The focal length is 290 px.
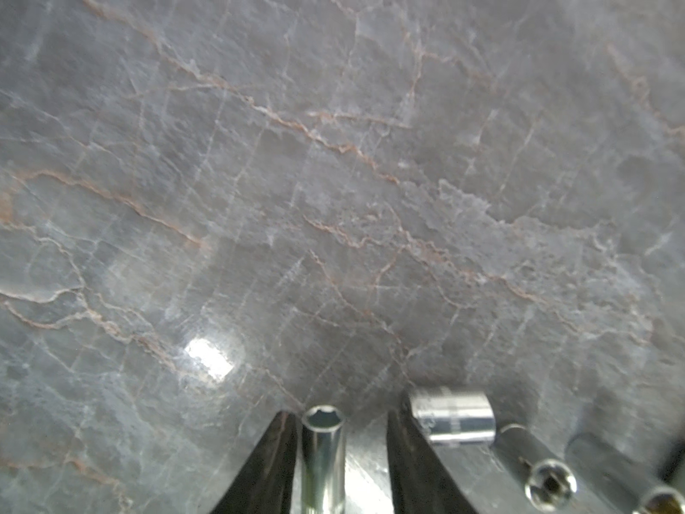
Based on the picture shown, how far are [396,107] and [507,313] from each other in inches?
3.16

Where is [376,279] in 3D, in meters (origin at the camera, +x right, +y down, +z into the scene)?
(0.012, 0.008, 0.103)

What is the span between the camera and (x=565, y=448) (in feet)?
0.355

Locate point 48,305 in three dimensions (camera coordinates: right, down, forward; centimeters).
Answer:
(-10.1, 1.6, 9.8)

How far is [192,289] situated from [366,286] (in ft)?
0.200

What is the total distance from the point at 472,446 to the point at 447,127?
109 millimetres

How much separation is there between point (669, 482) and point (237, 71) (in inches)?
8.27

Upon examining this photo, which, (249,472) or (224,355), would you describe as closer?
(249,472)

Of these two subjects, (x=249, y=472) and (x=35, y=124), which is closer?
(x=249, y=472)

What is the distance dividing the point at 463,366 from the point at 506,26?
0.115 metres

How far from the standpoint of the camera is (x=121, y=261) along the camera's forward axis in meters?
0.098

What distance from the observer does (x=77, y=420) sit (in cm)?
9.9

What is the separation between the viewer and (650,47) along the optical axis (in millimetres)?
105

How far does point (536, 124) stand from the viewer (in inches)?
4.10

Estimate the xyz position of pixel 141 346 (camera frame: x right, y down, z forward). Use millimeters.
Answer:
(-70, 29, 99)

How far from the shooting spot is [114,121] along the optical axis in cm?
9.7

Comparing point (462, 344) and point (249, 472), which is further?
point (462, 344)

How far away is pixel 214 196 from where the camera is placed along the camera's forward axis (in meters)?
0.099

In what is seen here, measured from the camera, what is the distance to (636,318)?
10.8 cm

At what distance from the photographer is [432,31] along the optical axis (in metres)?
0.102

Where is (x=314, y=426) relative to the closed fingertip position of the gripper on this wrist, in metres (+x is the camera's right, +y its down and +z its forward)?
(-0.008, -0.001, -0.004)

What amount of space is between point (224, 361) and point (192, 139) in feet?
0.240

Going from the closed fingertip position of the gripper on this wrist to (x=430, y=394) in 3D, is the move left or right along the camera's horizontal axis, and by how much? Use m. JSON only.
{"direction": "right", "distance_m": 0.032}

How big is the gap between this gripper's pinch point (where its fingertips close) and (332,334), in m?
0.027

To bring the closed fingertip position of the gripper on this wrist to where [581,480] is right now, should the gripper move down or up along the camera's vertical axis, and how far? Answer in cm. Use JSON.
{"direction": "down", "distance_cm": 2.7}
